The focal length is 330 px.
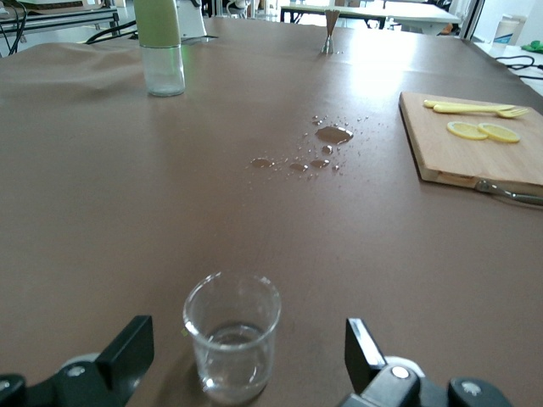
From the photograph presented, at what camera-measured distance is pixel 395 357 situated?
0.208 m

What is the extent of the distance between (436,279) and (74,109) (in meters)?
0.564

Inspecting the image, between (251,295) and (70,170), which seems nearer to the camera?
(251,295)

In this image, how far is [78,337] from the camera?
20.7 centimetres

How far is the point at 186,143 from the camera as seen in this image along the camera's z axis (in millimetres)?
447

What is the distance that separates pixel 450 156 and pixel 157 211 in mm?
358

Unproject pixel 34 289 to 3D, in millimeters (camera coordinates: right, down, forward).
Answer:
(-173, 61, 236)

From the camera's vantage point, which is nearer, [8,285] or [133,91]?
[8,285]

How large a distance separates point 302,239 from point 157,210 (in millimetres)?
144

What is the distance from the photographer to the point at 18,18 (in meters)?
1.345

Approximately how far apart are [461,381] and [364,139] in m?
0.426

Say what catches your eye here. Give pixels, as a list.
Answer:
- glass (231,343)

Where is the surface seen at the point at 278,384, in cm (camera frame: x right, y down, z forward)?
(0.3, 10.5, 19.1)

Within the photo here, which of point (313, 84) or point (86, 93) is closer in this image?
point (86, 93)

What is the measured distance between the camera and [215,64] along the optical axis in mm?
824

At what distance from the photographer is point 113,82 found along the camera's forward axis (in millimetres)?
649

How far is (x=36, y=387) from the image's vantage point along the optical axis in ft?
0.341

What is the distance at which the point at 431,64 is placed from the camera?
3.180ft
